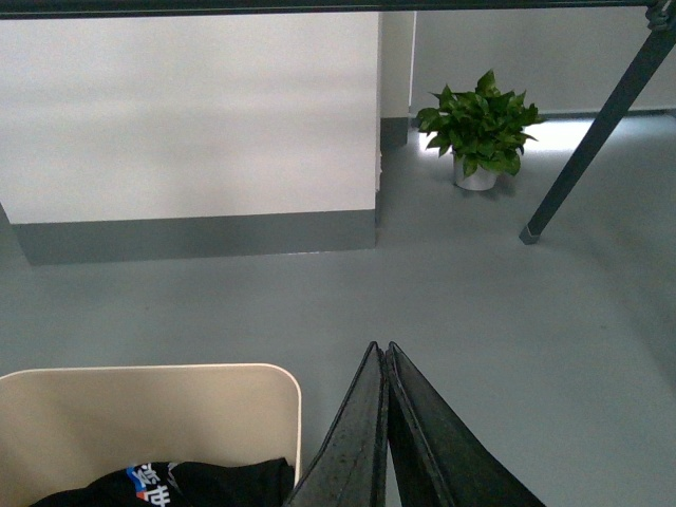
larger camera distance pixel (365, 426) or the potted plant at pixel (477, 132) - the potted plant at pixel (477, 132)
dist pixel (616, 336) to the potted plant at pixel (477, 132) - 745 mm
pixel (651, 424) depth (from camera) - 645 mm
pixel (185, 455) distance from viewpoint - 506 mm
Euclidean pixel (185, 455)–pixel (654, 44) - 863 mm
true distance pixel (344, 227) to pixel (351, 174) - 138 mm
pixel (344, 227) z distance from camera - 1040 mm
distance camera to pixel (616, 336) - 799 mm
